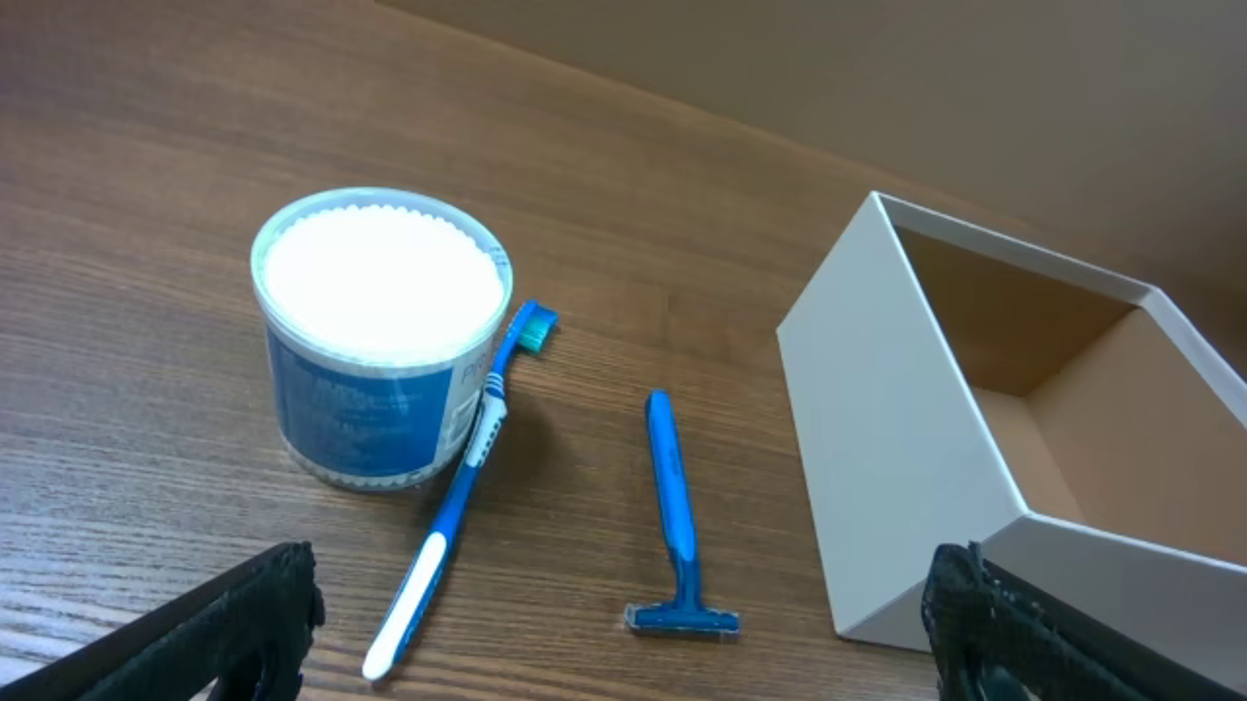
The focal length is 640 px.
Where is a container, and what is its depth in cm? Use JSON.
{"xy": [375, 417], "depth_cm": 20.1}
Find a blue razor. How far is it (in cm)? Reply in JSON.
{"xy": [677, 616], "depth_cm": 23.2}
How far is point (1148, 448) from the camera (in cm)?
33.2
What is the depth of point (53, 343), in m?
0.233
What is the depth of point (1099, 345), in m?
0.373
